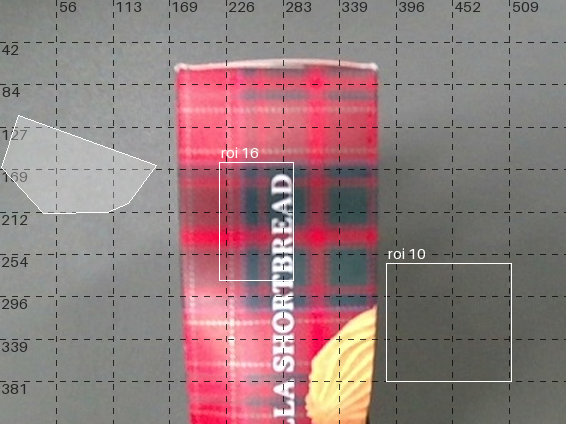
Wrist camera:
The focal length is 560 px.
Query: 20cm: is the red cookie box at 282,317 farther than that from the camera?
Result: Nope
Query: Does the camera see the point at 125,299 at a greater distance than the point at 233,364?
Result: Yep
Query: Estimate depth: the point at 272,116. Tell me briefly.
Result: Roughly 10.9cm.
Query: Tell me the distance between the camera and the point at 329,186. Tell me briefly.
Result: Depth: 10.8cm.
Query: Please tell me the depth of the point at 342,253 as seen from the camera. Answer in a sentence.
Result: It's roughly 10.9cm from the lens.
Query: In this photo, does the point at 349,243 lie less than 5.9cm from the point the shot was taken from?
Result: Nope
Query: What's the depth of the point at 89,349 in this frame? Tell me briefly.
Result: Somewhere near 32.2cm.
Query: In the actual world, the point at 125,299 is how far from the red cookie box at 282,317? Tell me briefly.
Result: About 22.9cm, straight-line.
